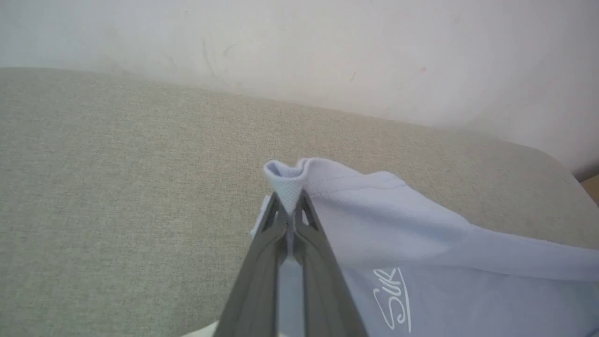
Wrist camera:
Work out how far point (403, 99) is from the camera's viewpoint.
Roughly 499 millimeters.

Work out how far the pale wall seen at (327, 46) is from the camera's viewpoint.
Roughly 396 millimeters.

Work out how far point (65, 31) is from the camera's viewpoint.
Roughly 354 millimeters.

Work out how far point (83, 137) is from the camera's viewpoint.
Roughly 226 millimeters.

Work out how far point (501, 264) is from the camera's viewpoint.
Roughly 226 millimeters.

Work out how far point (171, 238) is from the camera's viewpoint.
Roughly 187 millimeters.

